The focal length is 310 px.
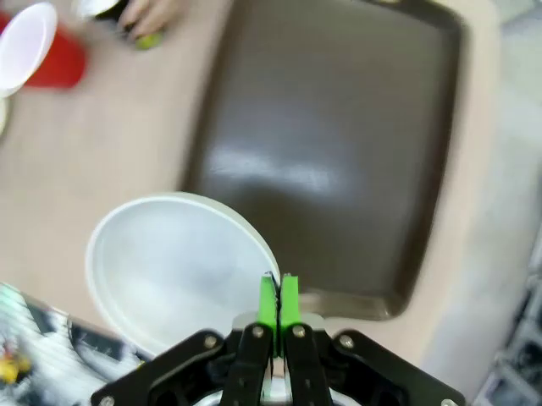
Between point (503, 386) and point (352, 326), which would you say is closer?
point (352, 326)

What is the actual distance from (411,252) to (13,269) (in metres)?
0.583

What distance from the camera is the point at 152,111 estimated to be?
0.325 meters

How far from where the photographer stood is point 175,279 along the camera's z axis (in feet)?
0.602

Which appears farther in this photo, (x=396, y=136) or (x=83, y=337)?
(x=83, y=337)

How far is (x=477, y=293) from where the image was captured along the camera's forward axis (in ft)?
3.859

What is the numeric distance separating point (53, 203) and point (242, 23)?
1.103 feet

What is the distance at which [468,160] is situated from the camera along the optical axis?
32.4 centimetres

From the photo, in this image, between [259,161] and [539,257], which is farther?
[539,257]

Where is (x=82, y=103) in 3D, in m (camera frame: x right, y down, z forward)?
(-0.248, -0.137, 0.325)

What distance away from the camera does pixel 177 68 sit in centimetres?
31.8

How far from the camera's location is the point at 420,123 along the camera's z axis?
0.319m

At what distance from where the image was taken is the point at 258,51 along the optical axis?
12.24 inches

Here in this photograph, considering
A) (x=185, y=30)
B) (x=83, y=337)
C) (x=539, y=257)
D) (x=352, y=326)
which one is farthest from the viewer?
(x=539, y=257)

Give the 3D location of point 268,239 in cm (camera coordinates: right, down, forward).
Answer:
(-0.7, 3.3, 34.2)

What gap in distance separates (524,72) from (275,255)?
1540 mm

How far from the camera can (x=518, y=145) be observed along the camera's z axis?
106.5 cm

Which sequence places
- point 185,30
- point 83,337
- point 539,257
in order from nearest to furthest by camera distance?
point 185,30 < point 83,337 < point 539,257

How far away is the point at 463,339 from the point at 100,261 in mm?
1589

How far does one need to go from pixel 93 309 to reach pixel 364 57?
0.476 m

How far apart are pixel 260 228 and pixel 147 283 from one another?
173 millimetres

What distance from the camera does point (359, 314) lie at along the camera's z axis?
34.2 cm

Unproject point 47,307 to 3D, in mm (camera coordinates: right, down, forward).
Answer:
(-353, 151, 365)
